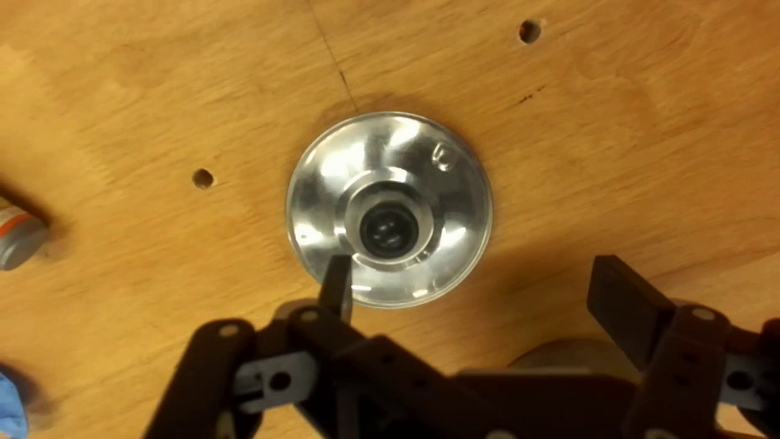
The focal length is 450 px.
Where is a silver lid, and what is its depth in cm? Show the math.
Pixel: (391, 202)
Edge pixels: (300, 159), (479, 257)
Size in pixels = √((479 - 300)² + (257 - 159)²) = 204 px
True size ≈ 9.4 cm
Distance from the camera = focal length · true size / size in pixels = 450 · 9.4 / 204 = 20.7 cm
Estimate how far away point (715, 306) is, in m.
0.229
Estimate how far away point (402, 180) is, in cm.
19.3
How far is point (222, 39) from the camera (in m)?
0.189
